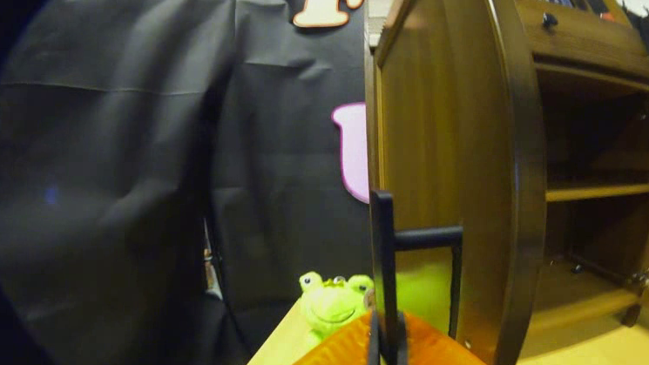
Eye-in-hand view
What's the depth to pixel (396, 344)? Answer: About 9.6 cm.
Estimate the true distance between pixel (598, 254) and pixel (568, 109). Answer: About 41.7 cm.
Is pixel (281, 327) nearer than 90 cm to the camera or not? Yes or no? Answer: Yes.
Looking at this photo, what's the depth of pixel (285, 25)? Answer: About 68.3 cm.
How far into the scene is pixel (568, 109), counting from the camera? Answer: About 46.1 cm.
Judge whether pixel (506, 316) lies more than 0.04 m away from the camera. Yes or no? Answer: Yes.
